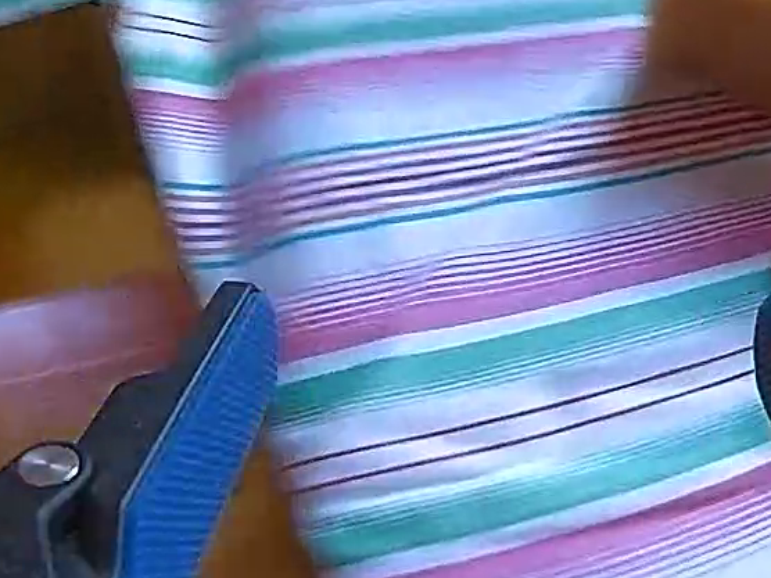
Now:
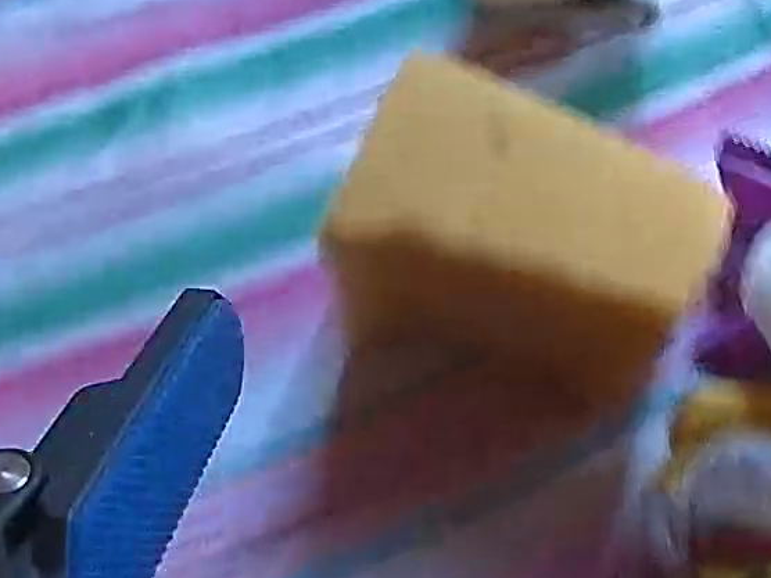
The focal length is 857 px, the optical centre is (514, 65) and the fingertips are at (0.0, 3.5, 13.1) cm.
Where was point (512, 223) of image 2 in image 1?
out of view
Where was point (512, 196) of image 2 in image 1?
out of view
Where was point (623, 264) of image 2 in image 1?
out of view
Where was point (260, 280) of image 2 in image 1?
[587, 30]
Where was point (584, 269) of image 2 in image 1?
out of view
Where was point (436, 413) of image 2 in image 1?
[689, 113]
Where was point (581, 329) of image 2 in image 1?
out of view
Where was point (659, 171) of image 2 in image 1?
out of view
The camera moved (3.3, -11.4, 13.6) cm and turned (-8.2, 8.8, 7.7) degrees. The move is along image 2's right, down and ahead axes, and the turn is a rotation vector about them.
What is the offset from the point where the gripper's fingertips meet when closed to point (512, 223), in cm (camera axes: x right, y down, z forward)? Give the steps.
In image 1: out of view, so can't triangulate
Depth: about 16.2 cm
Right of the camera = (x - centre x) * depth / focal length = (512 - 514) * 16.2 / 857 = 0.0 cm
Down from the camera = (y - centre y) * depth / focal length = (223 - 65) * 16.2 / 857 = 3.0 cm
Offset = (right, down, depth) - fingertips = (0.0, 3.0, 16.2) - (0.0, 3.5, 13.1) = (0.0, -0.5, 3.1) cm
Between the fingers? no
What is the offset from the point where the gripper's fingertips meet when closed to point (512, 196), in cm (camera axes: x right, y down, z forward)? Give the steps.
In image 1: out of view, so can't triangulate
Depth: about 16.6 cm
Right of the camera = (x - centre x) * depth / focal length = (512 - 514) * 16.6 / 857 = 0.0 cm
Down from the camera = (y - centre y) * depth / focal length = (196 - 65) * 16.6 / 857 = 2.5 cm
Offset = (right, down, depth) - fingertips = (0.0, 2.5, 16.6) - (0.0, 3.5, 13.1) = (0.0, -1.0, 3.5) cm
Between the fingers? no
